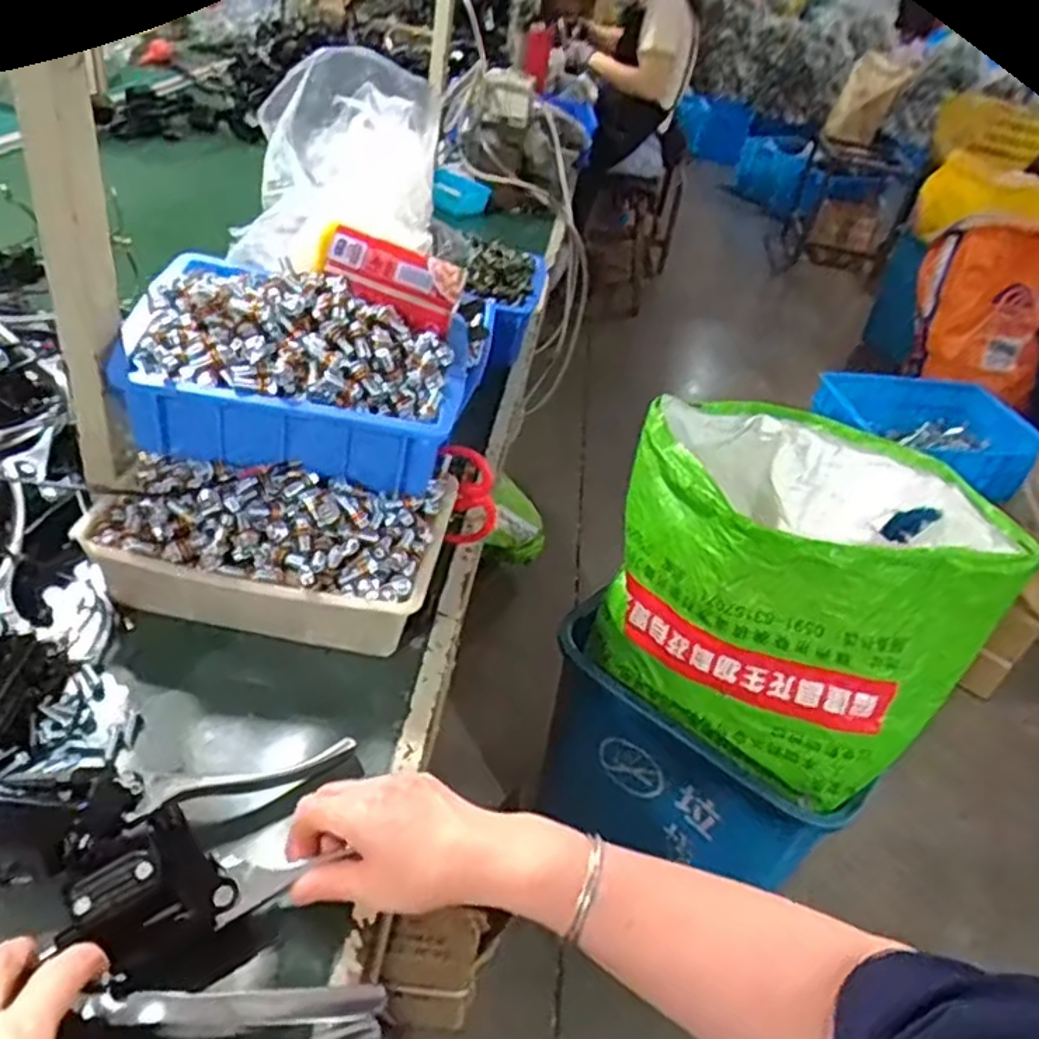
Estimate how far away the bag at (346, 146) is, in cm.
71.5
